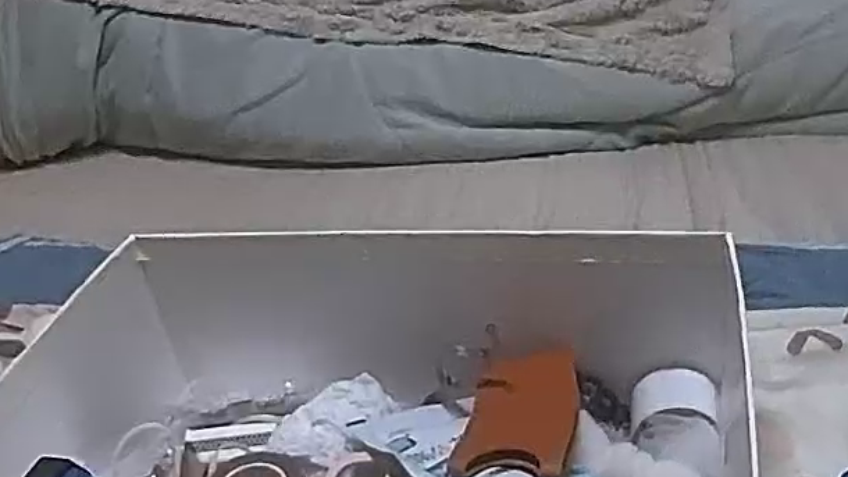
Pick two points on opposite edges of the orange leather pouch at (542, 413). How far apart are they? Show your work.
Actual span ≈ 4.7 cm
Edges: (469, 413), (583, 413)
Apparent span = 583 - 469 = 114 px
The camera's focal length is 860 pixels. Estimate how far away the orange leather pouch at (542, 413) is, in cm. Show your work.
Depth = focal length · actual span / apparent span = 860 · 4.7 / 114 = 35.5 cm
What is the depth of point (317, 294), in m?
0.413
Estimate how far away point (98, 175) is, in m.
0.752
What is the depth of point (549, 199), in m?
0.656
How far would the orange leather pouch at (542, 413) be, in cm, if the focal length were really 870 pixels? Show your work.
Depth = focal length · actual span / apparent span = 870 · 4.7 / 114 = 35.9 cm
